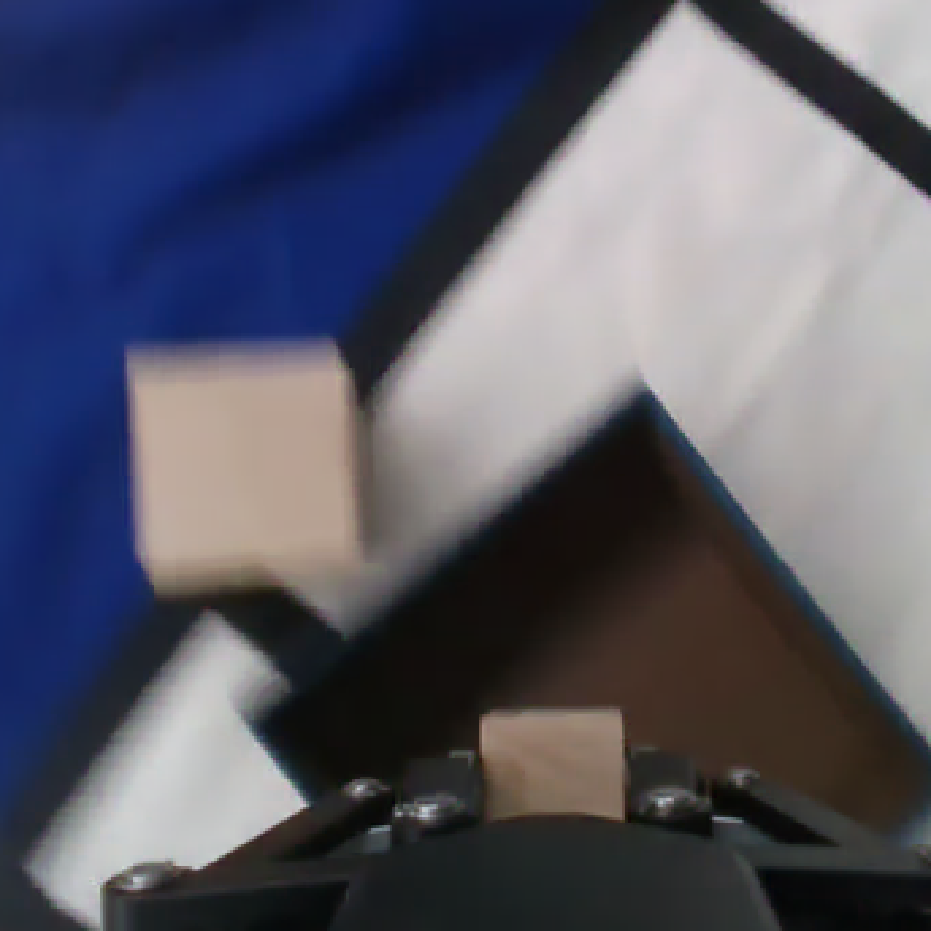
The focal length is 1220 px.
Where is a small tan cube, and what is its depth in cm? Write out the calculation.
Pixel: (244, 407)
Edges: (132, 472), (357, 463)
Span in pixels = √((357 - 132)² + (472 - 463)²) = 225 px
True span ≈ 6.3 cm
Distance from the camera = focal length × true span / span in pixels = 1220 × 6.3 / 225 = 34.2 cm
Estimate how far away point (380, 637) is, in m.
0.407
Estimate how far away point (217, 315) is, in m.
0.414
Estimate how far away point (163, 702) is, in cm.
40.2
